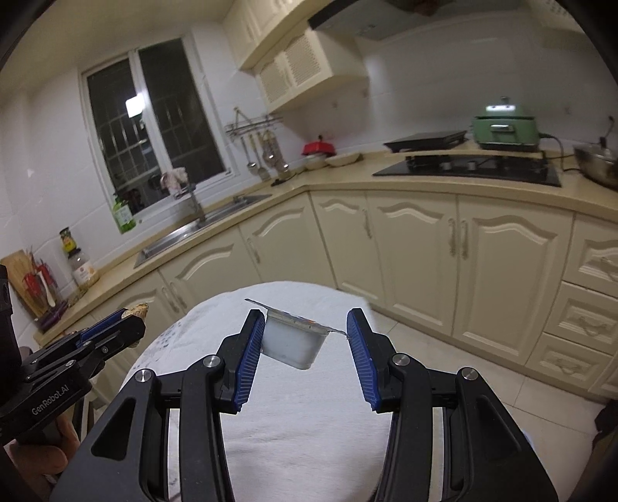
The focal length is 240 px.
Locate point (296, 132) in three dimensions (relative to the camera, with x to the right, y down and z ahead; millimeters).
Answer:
(-61, -922, 1652)

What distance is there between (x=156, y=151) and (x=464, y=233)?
5.622ft

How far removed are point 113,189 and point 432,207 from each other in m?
1.700

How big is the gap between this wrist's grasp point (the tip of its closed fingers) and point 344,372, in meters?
0.204

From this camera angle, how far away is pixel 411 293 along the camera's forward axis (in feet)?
3.155

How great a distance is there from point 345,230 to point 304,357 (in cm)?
104.7

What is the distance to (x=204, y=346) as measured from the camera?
419mm

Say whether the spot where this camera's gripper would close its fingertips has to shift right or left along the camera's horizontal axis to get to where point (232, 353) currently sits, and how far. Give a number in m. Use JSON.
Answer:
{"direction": "left", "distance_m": 0.029}

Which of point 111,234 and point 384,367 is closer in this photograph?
point 384,367

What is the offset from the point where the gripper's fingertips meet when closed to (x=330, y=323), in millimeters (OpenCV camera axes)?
(43, 79, 252)

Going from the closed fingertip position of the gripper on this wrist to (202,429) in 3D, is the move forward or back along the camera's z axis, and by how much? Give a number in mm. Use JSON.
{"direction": "back", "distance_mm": 81}

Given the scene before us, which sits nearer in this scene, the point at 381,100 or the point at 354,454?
the point at 354,454

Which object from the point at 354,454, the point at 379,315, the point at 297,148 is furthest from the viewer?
the point at 297,148

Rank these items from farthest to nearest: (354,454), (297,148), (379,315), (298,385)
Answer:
(297,148), (379,315), (298,385), (354,454)

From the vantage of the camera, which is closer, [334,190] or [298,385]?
[298,385]

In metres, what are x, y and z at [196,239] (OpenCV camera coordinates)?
(-0.463, -0.062, 0.947)

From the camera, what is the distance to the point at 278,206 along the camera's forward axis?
1.132m

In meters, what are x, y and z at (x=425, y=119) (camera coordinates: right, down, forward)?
(0.633, -0.699, 0.980)

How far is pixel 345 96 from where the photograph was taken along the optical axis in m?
1.269

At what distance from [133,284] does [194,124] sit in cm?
114.1

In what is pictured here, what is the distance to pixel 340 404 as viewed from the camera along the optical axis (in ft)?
0.798

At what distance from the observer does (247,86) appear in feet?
4.528

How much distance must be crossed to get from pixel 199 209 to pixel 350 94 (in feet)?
3.869

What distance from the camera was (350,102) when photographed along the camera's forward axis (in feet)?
4.175

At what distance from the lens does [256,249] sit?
1116 millimetres

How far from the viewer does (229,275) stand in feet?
3.500

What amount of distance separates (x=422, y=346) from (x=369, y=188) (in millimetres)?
760
